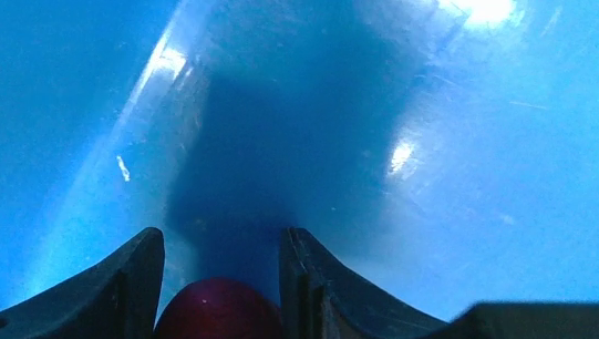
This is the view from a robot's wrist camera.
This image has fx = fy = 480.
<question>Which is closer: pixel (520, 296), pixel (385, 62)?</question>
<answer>pixel (385, 62)</answer>
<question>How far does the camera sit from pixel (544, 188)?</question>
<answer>Pixel (544, 188) sits about 6 inches away.</answer>
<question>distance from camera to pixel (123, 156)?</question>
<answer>About 6 inches.</answer>
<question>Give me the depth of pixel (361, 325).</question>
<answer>The camera is 3 inches from pixel (361, 325).</answer>
